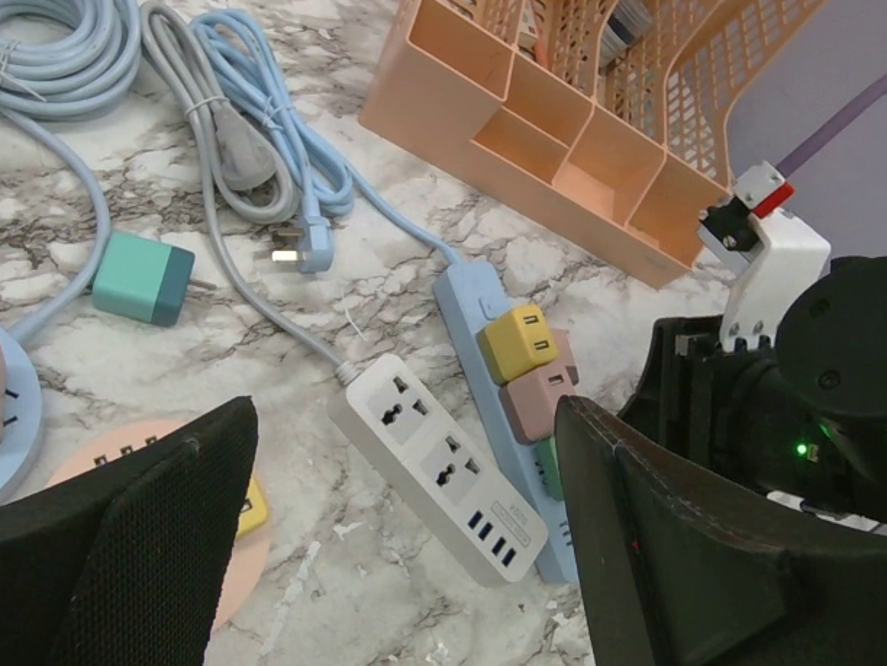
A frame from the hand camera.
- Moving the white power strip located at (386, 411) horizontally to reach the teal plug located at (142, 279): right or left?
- Left
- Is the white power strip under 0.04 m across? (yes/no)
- No
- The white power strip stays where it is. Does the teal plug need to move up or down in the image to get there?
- Down
